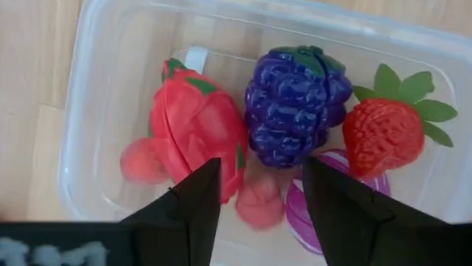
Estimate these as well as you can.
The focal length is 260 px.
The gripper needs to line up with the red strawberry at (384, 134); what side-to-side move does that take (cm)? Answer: Right by 4.7 cm.
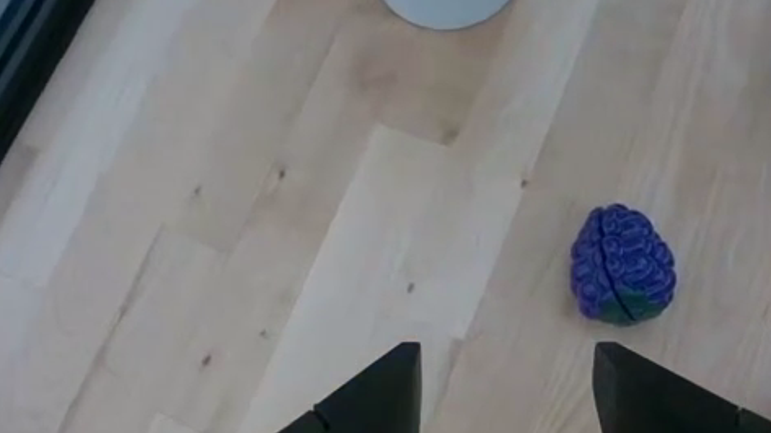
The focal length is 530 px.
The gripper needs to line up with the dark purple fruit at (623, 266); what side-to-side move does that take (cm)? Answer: Right by 6.0 cm.
